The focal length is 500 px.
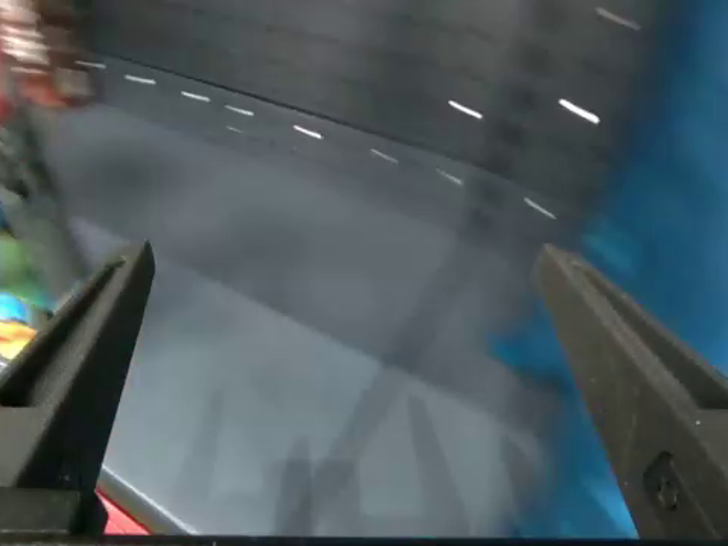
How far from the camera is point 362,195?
0.410 m

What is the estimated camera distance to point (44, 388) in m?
0.076

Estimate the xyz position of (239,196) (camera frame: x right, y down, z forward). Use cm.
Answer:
(-10.6, -6.4, 41.3)

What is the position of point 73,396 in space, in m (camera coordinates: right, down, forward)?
(-0.047, 0.020, 0.075)

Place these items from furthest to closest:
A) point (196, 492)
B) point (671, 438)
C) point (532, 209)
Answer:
point (532, 209), point (196, 492), point (671, 438)

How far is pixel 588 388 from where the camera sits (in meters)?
0.106

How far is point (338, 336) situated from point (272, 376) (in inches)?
2.00

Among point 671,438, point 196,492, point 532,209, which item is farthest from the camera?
point 532,209

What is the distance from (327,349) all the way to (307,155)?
191 mm

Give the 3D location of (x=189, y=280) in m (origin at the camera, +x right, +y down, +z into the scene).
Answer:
(-0.123, 0.005, 0.338)

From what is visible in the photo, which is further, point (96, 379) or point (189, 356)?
point (189, 356)

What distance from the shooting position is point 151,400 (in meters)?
0.265

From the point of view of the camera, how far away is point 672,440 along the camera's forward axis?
8.1 cm

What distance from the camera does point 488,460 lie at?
26.4 centimetres

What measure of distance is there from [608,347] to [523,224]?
0.911 ft

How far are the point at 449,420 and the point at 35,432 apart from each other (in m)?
0.240

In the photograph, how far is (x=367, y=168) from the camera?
399 mm

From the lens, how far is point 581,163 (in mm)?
358

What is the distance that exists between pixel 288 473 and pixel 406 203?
22.7 cm

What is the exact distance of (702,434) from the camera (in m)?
0.077

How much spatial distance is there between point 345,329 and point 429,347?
54mm

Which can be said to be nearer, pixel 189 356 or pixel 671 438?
pixel 671 438

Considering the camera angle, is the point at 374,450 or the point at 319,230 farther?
the point at 319,230
